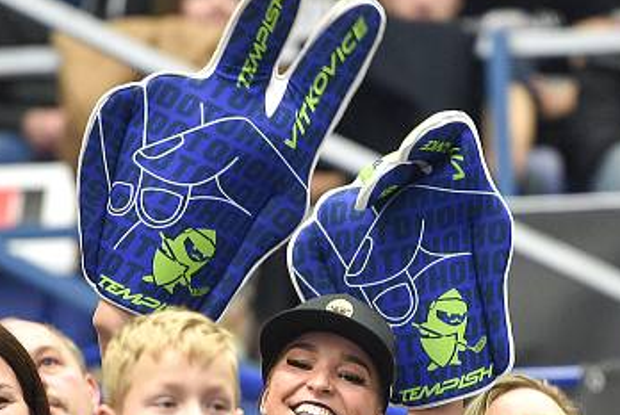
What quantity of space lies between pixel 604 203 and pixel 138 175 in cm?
550

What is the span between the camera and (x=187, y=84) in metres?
10.2

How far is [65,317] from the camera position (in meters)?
16.8

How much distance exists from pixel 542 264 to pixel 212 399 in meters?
6.66

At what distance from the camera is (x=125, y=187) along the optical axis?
10.1m

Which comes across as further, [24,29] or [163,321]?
[24,29]

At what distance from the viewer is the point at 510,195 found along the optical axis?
16.0 metres

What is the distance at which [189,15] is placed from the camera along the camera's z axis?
16.4 m

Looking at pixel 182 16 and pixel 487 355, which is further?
pixel 182 16

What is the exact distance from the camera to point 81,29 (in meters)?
15.2

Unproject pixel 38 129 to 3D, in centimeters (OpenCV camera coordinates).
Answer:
(-86, -25, 1677)

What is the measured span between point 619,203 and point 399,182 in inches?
238

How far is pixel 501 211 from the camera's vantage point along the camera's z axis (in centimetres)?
943

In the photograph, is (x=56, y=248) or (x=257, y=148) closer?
(x=257, y=148)

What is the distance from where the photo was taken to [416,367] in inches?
367

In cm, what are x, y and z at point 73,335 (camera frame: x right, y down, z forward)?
(-75, 41, 1681)

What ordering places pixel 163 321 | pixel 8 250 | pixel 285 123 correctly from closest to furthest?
1. pixel 163 321
2. pixel 285 123
3. pixel 8 250

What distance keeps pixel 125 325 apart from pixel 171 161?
58 centimetres

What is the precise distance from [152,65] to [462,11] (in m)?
2.98

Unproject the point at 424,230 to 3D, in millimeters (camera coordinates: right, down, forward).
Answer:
(204, 41, 9463)

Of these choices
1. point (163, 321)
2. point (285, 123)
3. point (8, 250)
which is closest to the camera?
point (163, 321)

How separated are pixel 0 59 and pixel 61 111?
1.15 m

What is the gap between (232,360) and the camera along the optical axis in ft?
27.9
